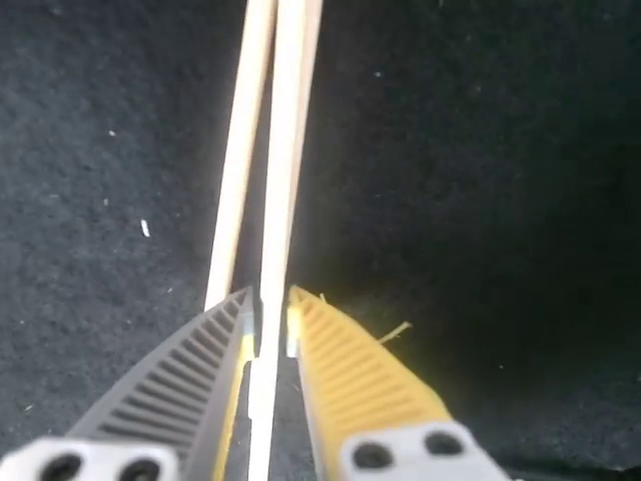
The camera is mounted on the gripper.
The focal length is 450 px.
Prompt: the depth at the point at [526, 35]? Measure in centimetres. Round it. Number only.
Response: 10

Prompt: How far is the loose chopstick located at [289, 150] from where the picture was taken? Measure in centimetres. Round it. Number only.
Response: 11

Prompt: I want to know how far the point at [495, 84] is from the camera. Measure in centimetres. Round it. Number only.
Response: 10

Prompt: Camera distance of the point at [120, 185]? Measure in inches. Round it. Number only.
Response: 5

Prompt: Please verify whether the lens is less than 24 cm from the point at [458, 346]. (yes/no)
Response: yes

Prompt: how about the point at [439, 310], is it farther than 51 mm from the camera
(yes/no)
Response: yes

